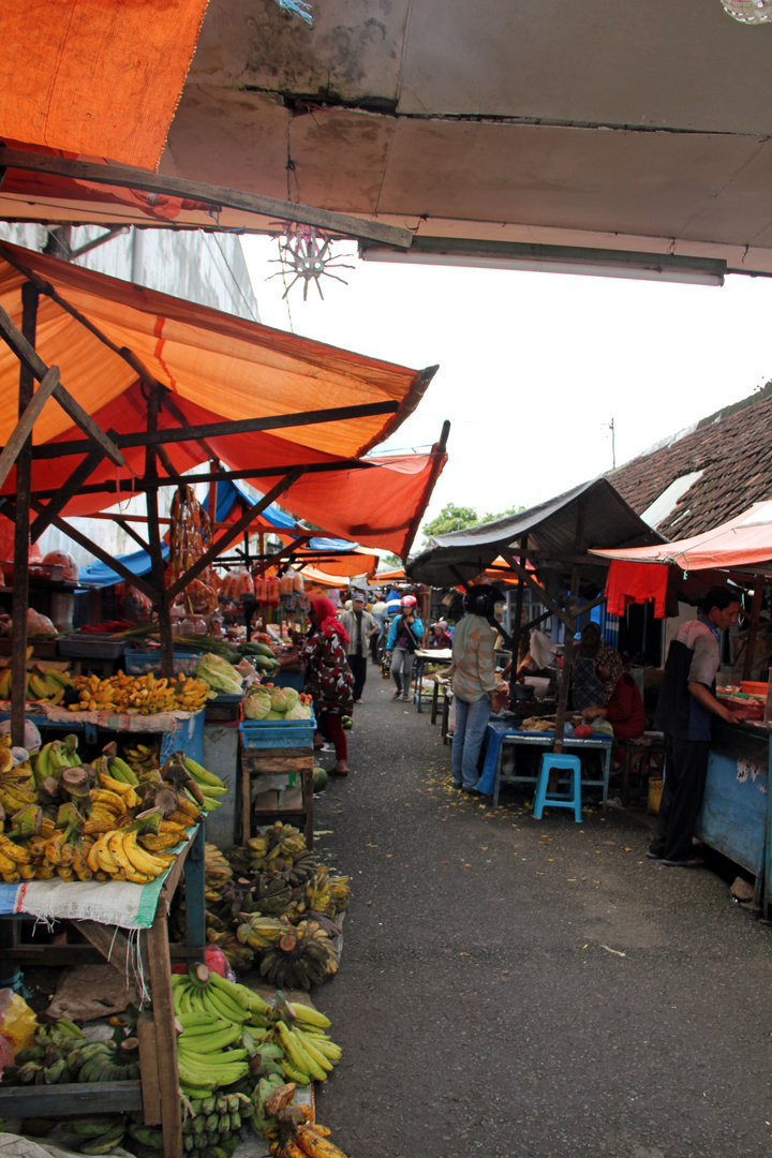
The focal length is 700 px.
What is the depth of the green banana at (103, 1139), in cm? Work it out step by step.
Opposite edges: (79, 1151), (125, 1127)
Physical span ≈ 18.3 cm
Span in the image = √((125 − 79)² + (1151 − 1127)²) = 52 px
Distance from the camera = focal length × physical span ÷ span in the image = 700 × 18.3 ÷ 52 = 246.3 cm
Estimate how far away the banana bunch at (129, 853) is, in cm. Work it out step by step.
Opposite edges: (99, 838), (152, 880)
Physical span ≈ 24.4 cm
Span in the image = √((152 − 99)² + (880 − 838)²) = 68 px
Distance from the camera = focal length × physical span ÷ span in the image = 700 × 24.4 ÷ 68 = 251.2 cm
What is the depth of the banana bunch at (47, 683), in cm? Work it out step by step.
Opposite edges: (29, 673), (74, 686)
Physical span ≈ 32.9 cm
Span in the image = √((74 − 29)² + (686 − 673)²) = 47 px
Distance from the camera = focal length × physical span ÷ span in the image = 700 × 32.9 ÷ 47 = 490.0 cm
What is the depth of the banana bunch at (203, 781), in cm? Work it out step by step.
Opposite edges: (182, 752), (211, 811)
Physical span ≈ 37.8 cm
Span in the image = √((211 − 182)² + (811 − 752)²) = 66 px
Distance from the camera = focal length × physical span ÷ span in the image = 700 × 37.8 ÷ 66 = 400.9 cm
